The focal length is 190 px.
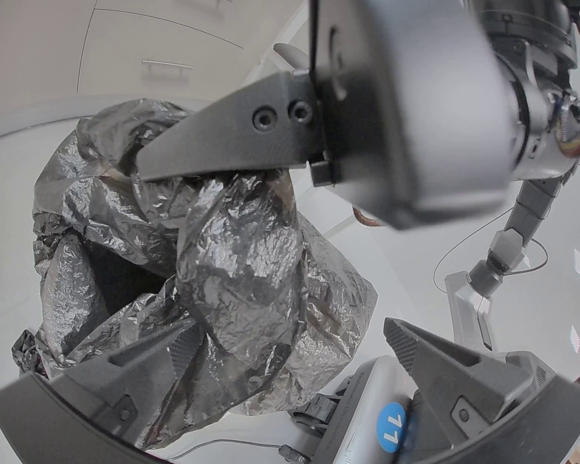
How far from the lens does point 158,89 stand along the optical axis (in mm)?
411

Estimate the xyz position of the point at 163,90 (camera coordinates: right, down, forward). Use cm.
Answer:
(-38.5, -42.6, 42.8)

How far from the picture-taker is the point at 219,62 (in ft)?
1.49

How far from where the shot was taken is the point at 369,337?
723 millimetres

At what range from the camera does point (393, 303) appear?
1.02 meters

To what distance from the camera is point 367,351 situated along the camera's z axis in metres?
0.68

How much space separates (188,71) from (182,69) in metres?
0.02

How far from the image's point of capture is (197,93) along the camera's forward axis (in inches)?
20.51

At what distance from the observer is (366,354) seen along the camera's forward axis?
666 millimetres

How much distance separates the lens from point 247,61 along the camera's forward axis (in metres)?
0.51

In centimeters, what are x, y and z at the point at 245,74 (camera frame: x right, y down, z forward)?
(-16.3, -57.2, 55.9)

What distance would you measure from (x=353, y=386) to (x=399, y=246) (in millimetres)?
1080

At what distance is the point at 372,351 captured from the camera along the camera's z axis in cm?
69.8

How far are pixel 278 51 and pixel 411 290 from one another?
1528mm

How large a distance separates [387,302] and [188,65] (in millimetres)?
1358

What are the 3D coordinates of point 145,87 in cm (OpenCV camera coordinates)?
(-41.4, -40.9, 37.5)

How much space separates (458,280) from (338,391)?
17.14 inches
